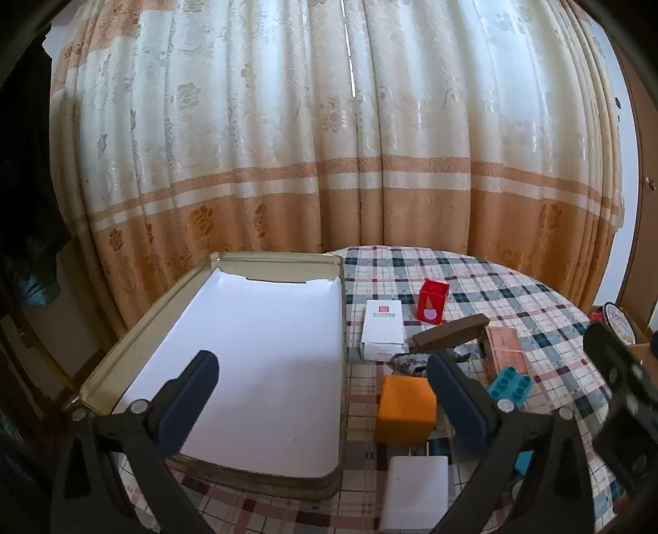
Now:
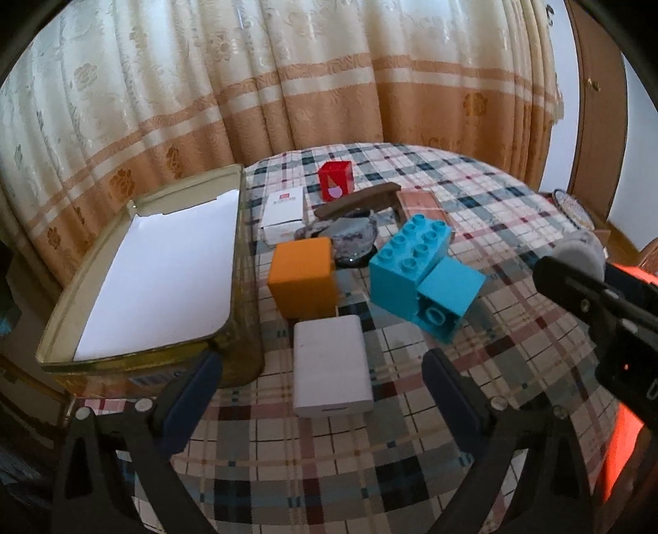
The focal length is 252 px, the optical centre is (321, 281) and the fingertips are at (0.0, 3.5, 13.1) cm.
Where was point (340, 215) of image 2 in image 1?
[436, 346]
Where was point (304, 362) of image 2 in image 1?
[396, 493]
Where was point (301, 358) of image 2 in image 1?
[393, 489]
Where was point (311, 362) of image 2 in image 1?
[402, 493]
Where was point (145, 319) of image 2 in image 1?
[222, 398]
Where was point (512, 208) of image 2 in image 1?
[575, 349]
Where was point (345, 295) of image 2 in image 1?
[432, 429]
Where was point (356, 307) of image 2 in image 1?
[439, 441]
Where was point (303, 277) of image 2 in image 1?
[410, 419]
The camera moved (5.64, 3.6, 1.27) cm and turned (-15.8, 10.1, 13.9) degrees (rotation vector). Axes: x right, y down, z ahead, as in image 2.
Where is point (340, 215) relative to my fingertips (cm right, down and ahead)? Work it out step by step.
Match in image 1: (436, 346)
Lens distortion: too large to triangulate
Estimated depth ≈ 20.4 cm
Right of the camera = (x − centre x) × depth / focal length = (340 − 321) × 20.4 / 252 = 1.5 cm
Down from the camera = (y − centre y) × depth / focal length = (215 − 281) × 20.4 / 252 = -5.3 cm
Offset = (right, down, depth) − fingertips = (1.5, -5.3, 20.4) − (0.0, 3.5, 13.1) = (1.5, -8.8, 7.3) cm
Between the fingers? no
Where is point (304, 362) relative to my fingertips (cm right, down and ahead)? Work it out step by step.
Match in image 1: (396, 493)
Lens distortion: too large to triangulate
Estimated depth ≈ 12.6 cm
Right of the camera ≈ -0.9 cm
Down from the camera ≈ 4.2 cm
Offset = (right, down, depth) − fingertips = (-0.9, 4.2, 12.6) − (0.0, 3.5, 13.1) = (-0.9, 0.7, -0.5) cm
Between the fingers? yes
